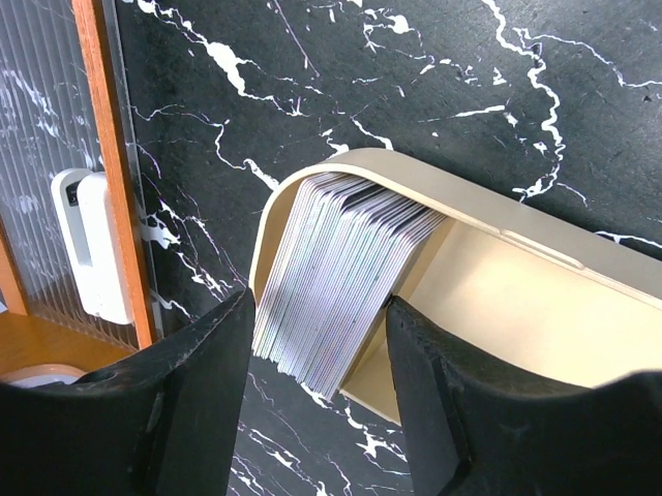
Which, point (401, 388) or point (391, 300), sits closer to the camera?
point (401, 388)

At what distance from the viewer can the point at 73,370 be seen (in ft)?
1.03

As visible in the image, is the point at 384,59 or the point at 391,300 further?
the point at 384,59

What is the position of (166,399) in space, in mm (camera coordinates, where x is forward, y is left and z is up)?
(69, 27, -26)

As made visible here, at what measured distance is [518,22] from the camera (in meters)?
0.14

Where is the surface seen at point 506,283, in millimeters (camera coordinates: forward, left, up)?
(173, -78, -14)

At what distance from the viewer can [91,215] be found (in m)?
0.24

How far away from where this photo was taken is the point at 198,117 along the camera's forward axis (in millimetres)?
212

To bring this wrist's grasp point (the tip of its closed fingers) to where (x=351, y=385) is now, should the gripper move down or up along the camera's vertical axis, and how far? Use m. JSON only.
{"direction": "down", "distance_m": 0.042}

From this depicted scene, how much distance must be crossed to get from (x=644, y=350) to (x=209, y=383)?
0.17 metres

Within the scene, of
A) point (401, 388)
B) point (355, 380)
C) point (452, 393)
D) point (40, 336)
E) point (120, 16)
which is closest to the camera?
point (452, 393)

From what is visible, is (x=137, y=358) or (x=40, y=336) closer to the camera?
(x=137, y=358)

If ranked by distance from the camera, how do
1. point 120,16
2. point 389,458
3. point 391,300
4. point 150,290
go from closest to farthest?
point 391,300 < point 120,16 < point 389,458 < point 150,290

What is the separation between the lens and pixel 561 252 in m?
0.12

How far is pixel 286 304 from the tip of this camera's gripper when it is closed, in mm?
14

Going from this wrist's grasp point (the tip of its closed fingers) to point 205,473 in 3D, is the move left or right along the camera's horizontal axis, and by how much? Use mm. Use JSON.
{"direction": "left", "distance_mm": 25}

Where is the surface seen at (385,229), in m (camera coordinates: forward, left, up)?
(0.126, -0.019, 0.006)

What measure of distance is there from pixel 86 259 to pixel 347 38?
0.698 ft

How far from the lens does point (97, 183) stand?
0.23 metres

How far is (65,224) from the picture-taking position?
0.25 metres

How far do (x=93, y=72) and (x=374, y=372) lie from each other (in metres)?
0.20

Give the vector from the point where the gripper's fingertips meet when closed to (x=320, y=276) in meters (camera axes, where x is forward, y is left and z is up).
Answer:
(-0.007, -0.001, 0.010)

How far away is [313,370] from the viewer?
0.534ft

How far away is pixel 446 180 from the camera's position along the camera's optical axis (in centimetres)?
15.1

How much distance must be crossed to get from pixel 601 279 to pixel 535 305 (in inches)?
2.24

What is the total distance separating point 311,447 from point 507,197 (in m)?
0.22

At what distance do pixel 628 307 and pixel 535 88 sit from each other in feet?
0.30
